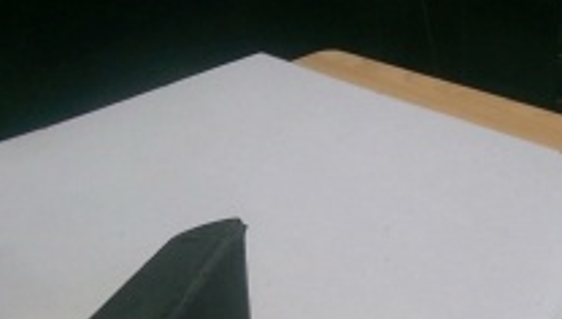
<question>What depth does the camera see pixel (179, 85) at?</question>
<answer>Approx. 66.0 cm</answer>
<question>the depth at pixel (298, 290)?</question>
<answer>Approx. 33.5 cm</answer>
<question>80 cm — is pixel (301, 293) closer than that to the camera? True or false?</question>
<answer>True</answer>
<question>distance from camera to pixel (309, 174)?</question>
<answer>Approx. 45.3 cm</answer>
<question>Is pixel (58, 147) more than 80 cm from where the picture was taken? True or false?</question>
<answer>False</answer>
